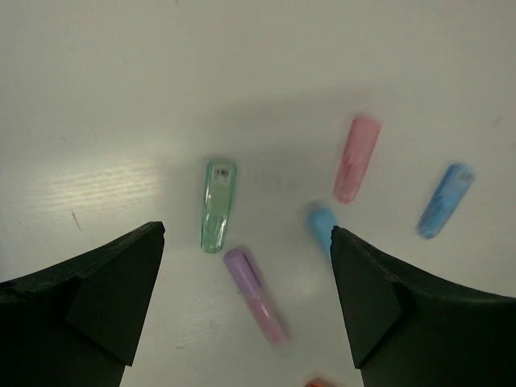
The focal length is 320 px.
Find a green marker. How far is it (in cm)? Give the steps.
Pixel: (221, 169)
Endpoints: (214, 252), (222, 158)
Span in the image = √((222 − 214)² + (252 − 158)²) = 94 px
True span ≈ 8.7 cm
Distance = focal length × true span ÷ span in the image = 320 × 8.7 ÷ 94 = 29.6 cm
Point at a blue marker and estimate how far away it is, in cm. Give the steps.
Pixel: (457, 181)
Endpoints: (434, 193), (456, 207)
Span in the image = √((456 − 434)² + (207 − 193)²) = 26 px
True span ≈ 2.6 cm
Distance = focal length × true span ÷ span in the image = 320 × 2.6 ÷ 26 = 32.0 cm
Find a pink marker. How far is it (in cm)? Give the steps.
Pixel: (364, 131)
Endpoints: (341, 202), (369, 117)
Span in the image = √((369 − 341)² + (202 − 117)²) = 89 px
True span ≈ 8.6 cm
Distance = focal length × true span ÷ span in the image = 320 × 8.6 ÷ 89 = 30.9 cm
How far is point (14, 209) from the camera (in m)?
0.263
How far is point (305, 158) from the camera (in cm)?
30.7
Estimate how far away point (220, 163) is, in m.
0.285
